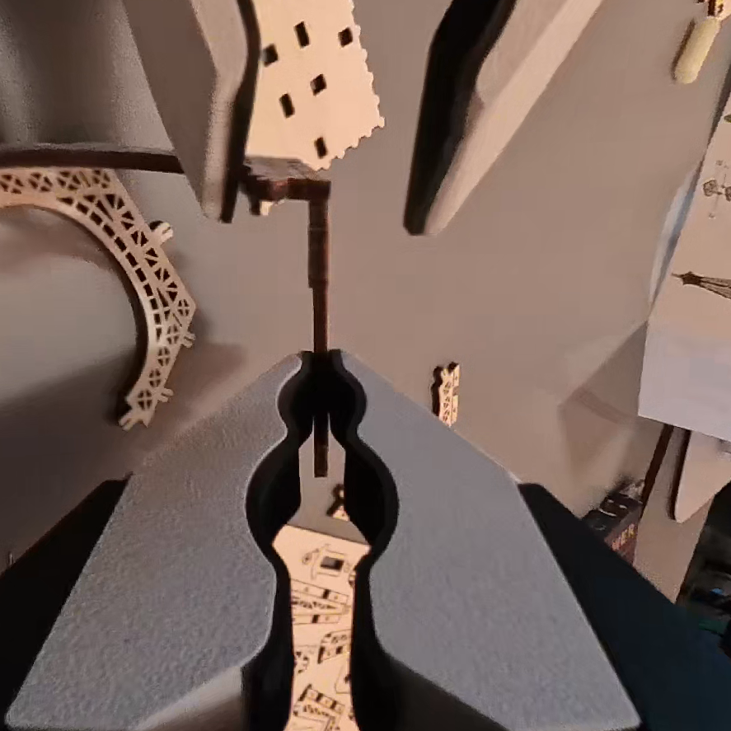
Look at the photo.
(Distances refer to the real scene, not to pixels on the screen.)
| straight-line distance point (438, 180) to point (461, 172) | 3 mm |
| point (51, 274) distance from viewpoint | 126 mm |
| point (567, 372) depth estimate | 298 mm |
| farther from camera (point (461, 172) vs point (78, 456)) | point (78, 456) |
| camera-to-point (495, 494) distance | 93 mm |
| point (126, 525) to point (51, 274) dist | 64 mm |
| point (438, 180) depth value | 100 mm |
